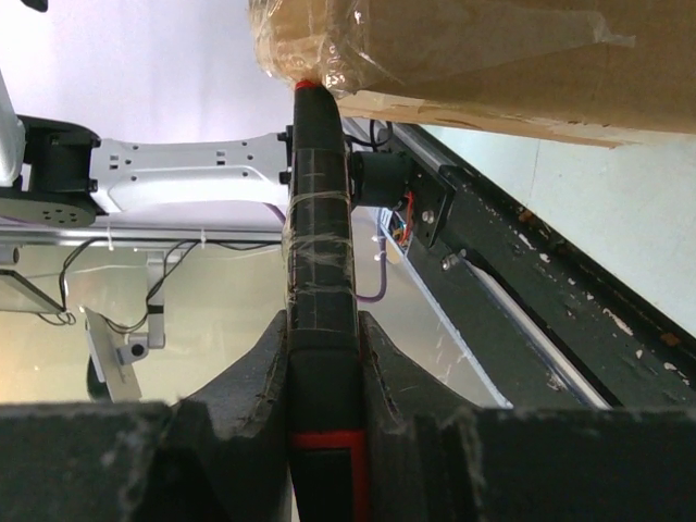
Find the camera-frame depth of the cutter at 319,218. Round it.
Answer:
12 centimetres.
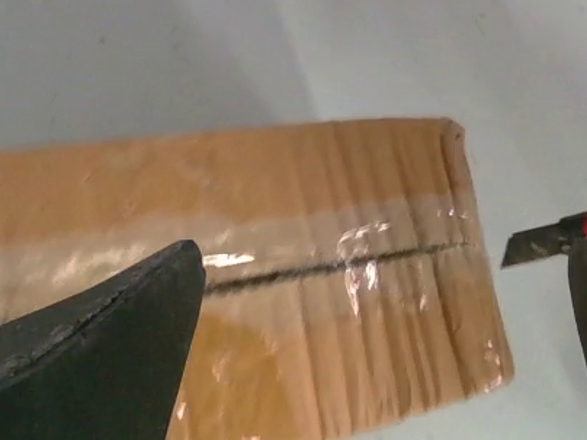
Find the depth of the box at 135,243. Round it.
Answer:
26 centimetres.
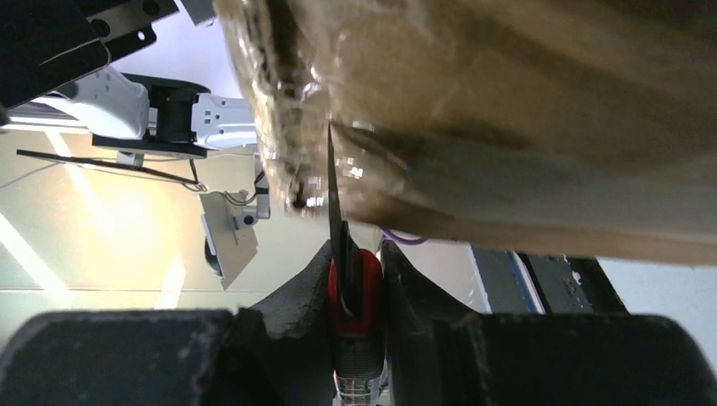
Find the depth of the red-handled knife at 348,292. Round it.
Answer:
10 centimetres.
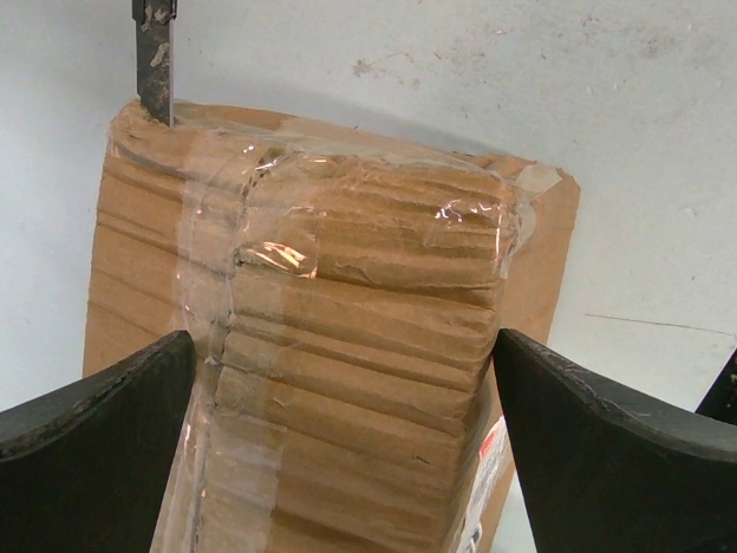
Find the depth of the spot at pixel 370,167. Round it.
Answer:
13 centimetres.
